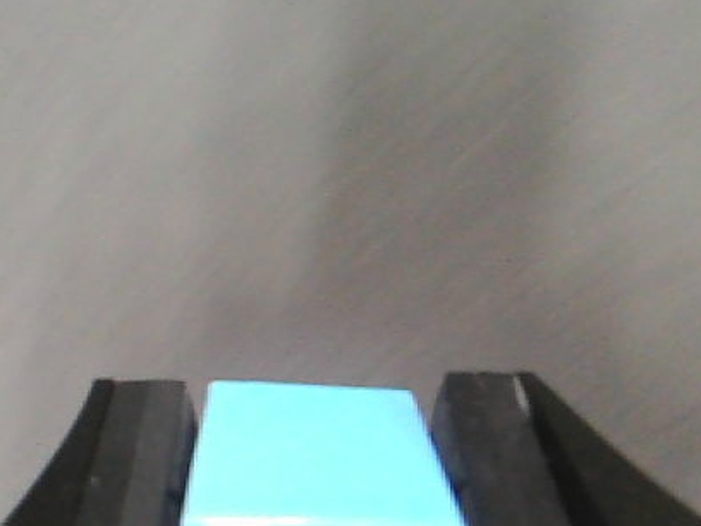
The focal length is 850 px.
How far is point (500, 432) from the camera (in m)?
0.100
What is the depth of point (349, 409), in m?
0.106
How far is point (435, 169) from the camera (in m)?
0.203
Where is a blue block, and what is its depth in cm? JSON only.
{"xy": [318, 468], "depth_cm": 9.3}
